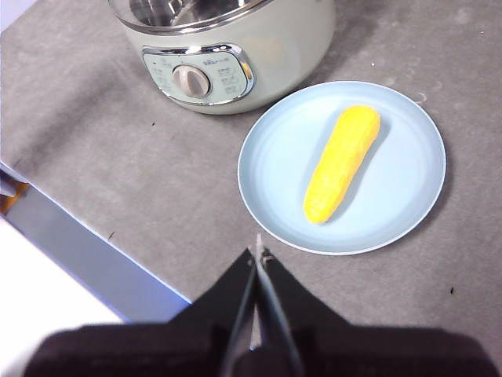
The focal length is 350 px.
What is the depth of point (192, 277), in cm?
35.3
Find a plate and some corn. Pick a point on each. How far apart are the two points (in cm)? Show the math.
Plate: at (396, 184), depth ~ 34.1 cm
Corn: at (354, 133), depth ~ 34.0 cm
Offset across the image ~ 6.4 cm
Depth offset = 34.1 - 34.0 = 0.1 cm
Total distance = sqrt(offset across the image**2 + depth offset**2) = sqrt(6.4**2 + 0.1**2) = 6.4 cm
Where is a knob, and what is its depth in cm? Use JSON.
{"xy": [190, 78], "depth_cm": 36.8}
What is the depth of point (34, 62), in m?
0.615
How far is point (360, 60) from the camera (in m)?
0.433
